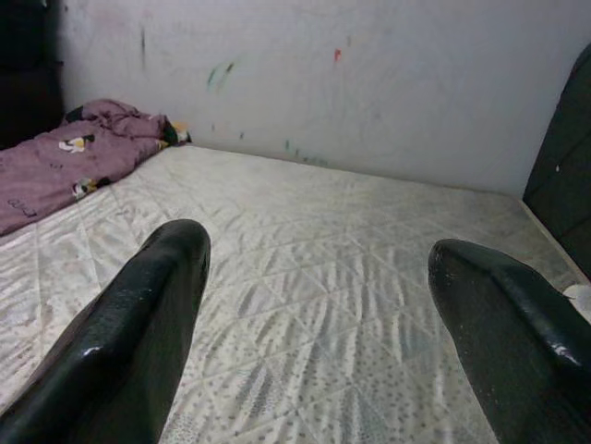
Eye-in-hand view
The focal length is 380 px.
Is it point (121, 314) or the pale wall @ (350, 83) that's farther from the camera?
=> pale wall @ (350, 83)
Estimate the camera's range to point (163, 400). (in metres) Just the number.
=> 0.073
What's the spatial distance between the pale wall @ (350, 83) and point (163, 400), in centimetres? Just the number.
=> 128.3
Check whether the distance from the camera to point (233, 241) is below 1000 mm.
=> Yes.
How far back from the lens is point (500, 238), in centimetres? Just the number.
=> 97.7
